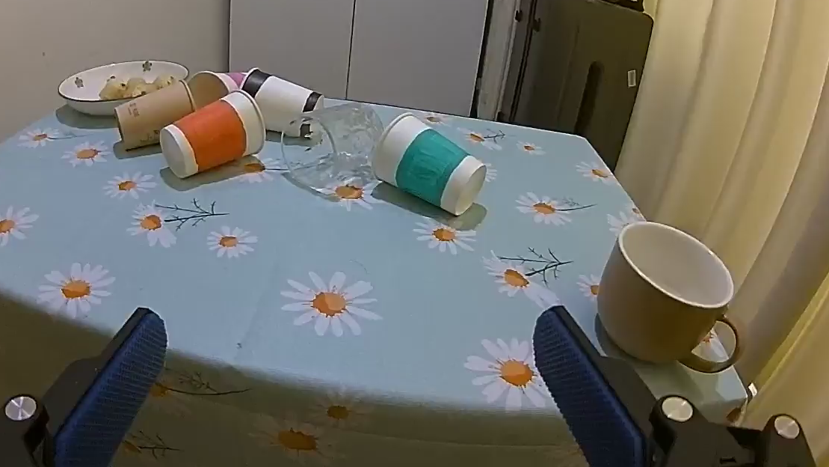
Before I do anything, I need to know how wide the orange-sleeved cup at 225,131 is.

6.0 centimeters

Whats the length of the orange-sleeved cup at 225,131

10.6 centimeters

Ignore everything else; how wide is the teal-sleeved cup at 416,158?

6.0 centimeters

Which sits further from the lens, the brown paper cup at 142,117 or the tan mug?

the brown paper cup

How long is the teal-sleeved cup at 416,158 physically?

10.3 centimeters

